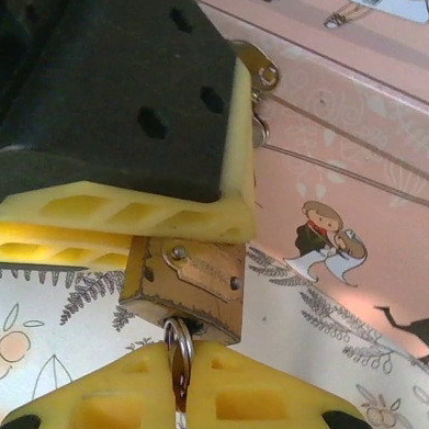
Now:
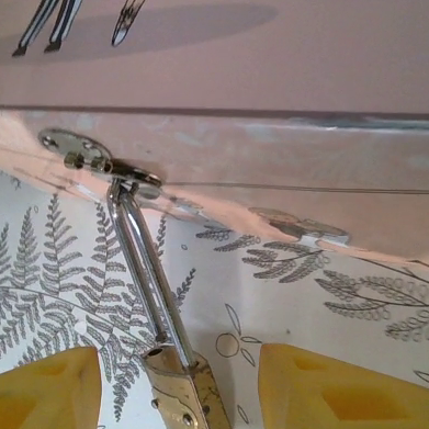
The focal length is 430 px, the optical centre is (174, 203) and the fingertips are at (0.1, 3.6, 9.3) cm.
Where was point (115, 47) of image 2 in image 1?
[327, 28]
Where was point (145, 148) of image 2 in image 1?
[323, 97]
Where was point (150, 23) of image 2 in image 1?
[360, 32]
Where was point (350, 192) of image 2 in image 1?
out of view
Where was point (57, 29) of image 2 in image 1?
out of view
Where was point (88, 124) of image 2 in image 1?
[294, 55]
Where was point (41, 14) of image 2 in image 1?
out of view
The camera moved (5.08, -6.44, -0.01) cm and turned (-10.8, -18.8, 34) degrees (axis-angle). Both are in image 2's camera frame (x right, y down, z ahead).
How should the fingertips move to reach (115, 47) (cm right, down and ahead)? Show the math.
Match in image 1: (327, 28)
Lens distortion: small
Without the rotation = (327, 28) rotated by (10.8, 18.8, -34) degrees = (336, -232)
Disparity in y = -232 − 47 = -279 px
Pixels from centre = -232 − 203 = -435 px
Depth = (focal length × move down − pixels from centre × move ahead) / disparity = (430 × (-6.44) − (-435) × (-0.01)) / (-279) = (-2769.2 − 4.35) / (-279) = -2773.55 / (-279) = 9.9 cm
Right of the camera = (x − centre x) × depth / focal length = (115 − 174) × 9.9 / 430 = -1.4 cm
Down from the camera = (y − centre y) × depth / focal length = (47 − 203) × 9.9 / 430 = -3.6 cm
Offset = (right, down, depth) − fingertips = (-1.4, -3.6, 9.9) − (0.1, 3.6, 9.3) = (-1.5, -7.2, 0.6) cm
If I closed now, would that point be between the fingertips? no
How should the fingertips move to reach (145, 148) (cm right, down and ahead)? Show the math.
Match in image 1: (323, 97)
Lens distortion: small
Without the rotation = (323, 97) rotated by (10.8, 18.8, -34) degrees = (379, -149)
Disparity in y = -149 − 148 = -297 px
Pixels from centre = -149 − 203 = -352 px
Depth = (focal length × move down − pixels from centre × move ahead) / disparity = (430 × (-6.44) − (-352) × (-0.01)) / (-297) = (-2769.2 − 3.52) / (-297) = -2772.72 / (-297) = 9.3 cm
Right of the camera = (x − centre x) × depth / focal length = (145 − 174) × 9.3 / 430 = -0.6 cm
Down from the camera = (y − centre y) × depth / focal length = (148 − 203) × 9.3 / 430 = -1.2 cm
Offset = (right, down, depth) − fingertips = (-0.6, -1.2, 9.3) − (0.1, 3.6, 9.3) = (-0.7, -4.8, 0.0) cm
If I closed now, would that point be between the fingertips? no
